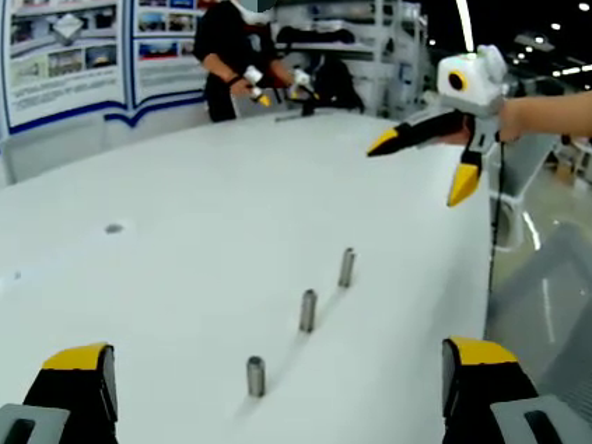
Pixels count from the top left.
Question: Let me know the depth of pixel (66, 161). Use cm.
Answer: 79 cm

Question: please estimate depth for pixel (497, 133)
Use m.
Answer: 0.30 m

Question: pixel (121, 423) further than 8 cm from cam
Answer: Yes

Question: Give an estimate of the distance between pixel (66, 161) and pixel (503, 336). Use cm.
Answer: 123 cm

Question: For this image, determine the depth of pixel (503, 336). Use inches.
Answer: 12 in

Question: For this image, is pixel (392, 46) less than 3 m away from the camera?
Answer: Yes

